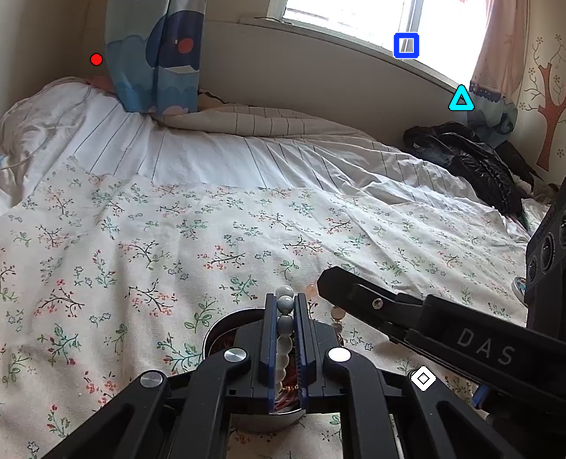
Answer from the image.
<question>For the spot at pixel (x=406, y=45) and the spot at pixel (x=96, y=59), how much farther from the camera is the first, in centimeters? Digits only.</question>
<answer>30.0</answer>
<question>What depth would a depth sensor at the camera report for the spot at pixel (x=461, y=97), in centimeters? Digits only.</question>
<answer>107.7</answer>
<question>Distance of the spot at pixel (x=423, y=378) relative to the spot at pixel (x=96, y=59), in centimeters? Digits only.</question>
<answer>124.5</answer>
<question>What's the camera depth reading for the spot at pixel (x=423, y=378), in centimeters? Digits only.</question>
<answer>6.3</answer>
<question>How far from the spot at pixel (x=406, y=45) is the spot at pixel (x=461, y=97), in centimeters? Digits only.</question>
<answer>40.0</answer>
